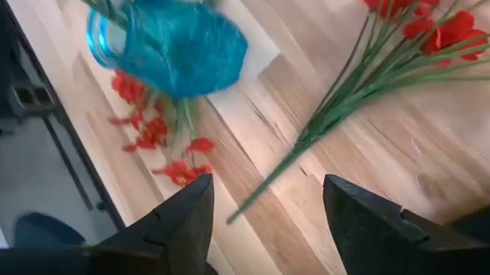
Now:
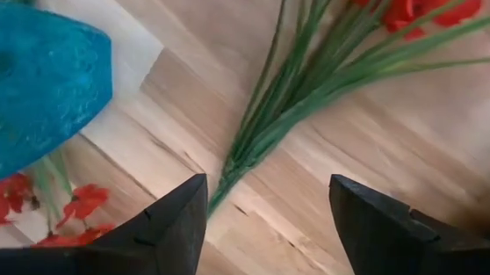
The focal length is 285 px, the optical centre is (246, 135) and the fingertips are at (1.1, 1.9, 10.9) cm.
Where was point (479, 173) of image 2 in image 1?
[489, 170]
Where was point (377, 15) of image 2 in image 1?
[419, 46]
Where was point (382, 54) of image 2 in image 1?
[420, 70]
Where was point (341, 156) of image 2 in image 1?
[385, 142]
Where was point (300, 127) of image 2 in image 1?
[358, 117]
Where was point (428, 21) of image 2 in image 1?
[452, 52]
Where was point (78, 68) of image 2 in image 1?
[224, 55]
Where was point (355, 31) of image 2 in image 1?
[404, 55]
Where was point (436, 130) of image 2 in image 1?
[457, 133]
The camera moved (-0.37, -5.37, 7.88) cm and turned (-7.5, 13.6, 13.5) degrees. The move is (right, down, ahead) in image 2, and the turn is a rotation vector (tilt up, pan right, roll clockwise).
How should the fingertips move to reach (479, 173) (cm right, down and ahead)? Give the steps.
Same point in image 1: (489, 170)
Lens distortion: small
With the camera's turn undone = (489, 170) rotated by (7.5, -13.6, -13.5) degrees = (389, 88)
Parallax in x = 389 - 479 = -90 px
Pixels from centre = 389 - 246 = 143 px
Depth = (focal length * move right - pixels from centre * move ahead) / parallax = (285 * (-0.37) - 143 * 7.88) / (-90) = (-105.45 - 1126.84) / (-90) = -1232.29 / (-90) = 13.7 cm
Right of the camera ≈ 11.4 cm
Down from the camera ≈ 1.9 cm
Offset = (right, down, depth) - fingertips = (11.4, 1.9, 13.7) - (1.1, 1.9, 10.9) = (10.3, 0.0, 2.8) cm
Is that point where the fingertips would close? no
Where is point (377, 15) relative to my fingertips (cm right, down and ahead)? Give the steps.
Same point in image 1: (419, 46)
Lens distortion: small
With the camera's turn undone = (419, 46) rotated by (7.5, -13.6, -13.5) degrees = (316, -15)
Parallax in x = 316 - 377 = -61 px
Pixels from centre = 316 - 246 = 70 px
Depth = (focal length * move right - pixels from centre * move ahead) / parallax = (285 * (-0.37) - 70 * 7.88) / (-61) = (-105.45 - 551.6) / (-61) = -657.05 / (-61) = 10.8 cm
Right of the camera = (x - centre x) * depth / focal length = (377 - 246) * 10.8 / 285 = 5.0 cm
Down from the camera = (y - centre y) * depth / focal length = (15 - 135) * 10.8 / 285 = -4.5 cm
Offset = (right, down, depth) - fingertips = (5.0, -4.5, 10.8) - (1.1, 1.9, 10.9) = (3.9, -6.4, -0.1) cm
Is that point where the fingertips would close? no
